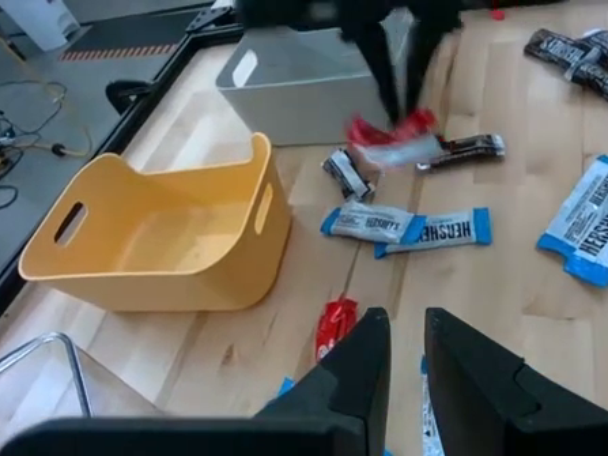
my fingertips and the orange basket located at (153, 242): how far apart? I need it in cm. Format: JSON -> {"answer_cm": 39.7}
